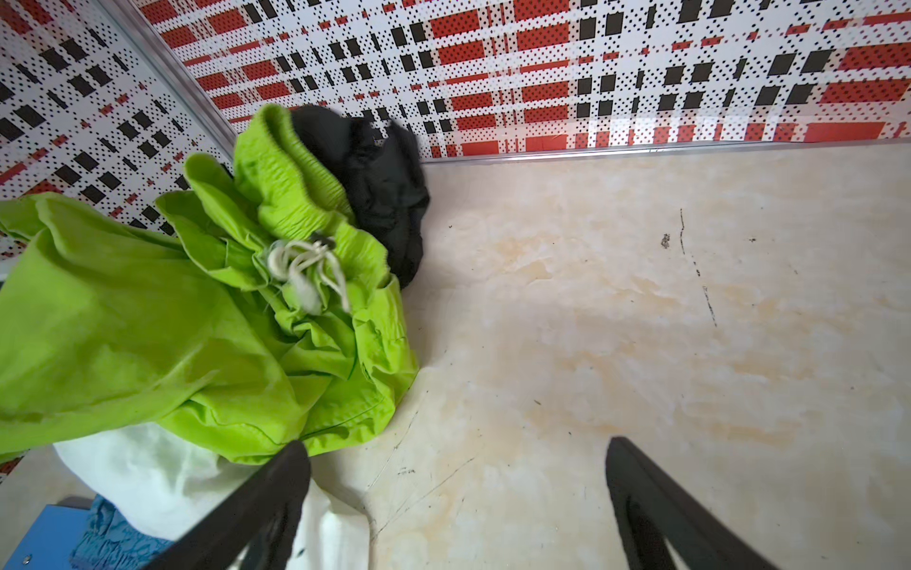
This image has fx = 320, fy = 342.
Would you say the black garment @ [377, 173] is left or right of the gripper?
left
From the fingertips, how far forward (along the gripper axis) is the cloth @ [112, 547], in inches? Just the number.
3.8
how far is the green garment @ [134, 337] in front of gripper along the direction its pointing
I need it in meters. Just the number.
0.106
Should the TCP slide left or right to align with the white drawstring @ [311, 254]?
left
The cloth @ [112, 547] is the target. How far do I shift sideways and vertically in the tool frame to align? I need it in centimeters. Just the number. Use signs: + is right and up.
[-31.2, -24.5]
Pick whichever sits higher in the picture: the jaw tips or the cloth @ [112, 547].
the jaw tips
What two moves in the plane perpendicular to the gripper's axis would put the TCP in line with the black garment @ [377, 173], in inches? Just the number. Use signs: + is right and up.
[-3.2, 1.2]
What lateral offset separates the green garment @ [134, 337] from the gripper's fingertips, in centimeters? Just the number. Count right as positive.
-20.4
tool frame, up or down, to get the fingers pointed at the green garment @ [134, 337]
down
